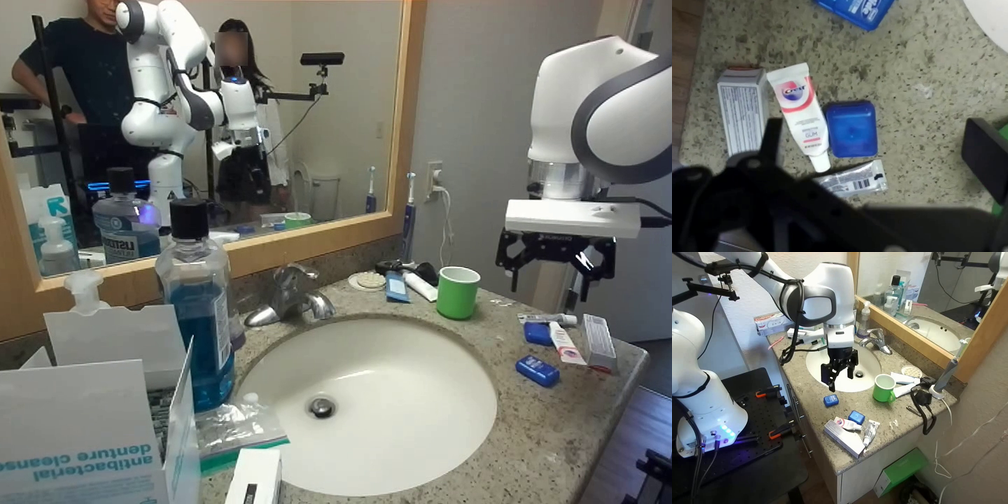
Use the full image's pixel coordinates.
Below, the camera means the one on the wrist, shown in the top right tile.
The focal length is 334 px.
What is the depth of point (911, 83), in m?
0.276
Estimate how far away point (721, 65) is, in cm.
28.4
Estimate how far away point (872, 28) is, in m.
0.242
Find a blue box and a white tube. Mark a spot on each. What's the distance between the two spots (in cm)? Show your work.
Blue box: pixel (853, 130), depth ≈ 28.4 cm
White tube: pixel (801, 117), depth ≈ 29.4 cm
Offset across the image ≈ 4.5 cm
Depth offset = 29.4 - 28.4 = 1.0 cm
Distance = √(offset across the image² + depth offset²) = √(4.5² + 1.0²) = 4.6 cm
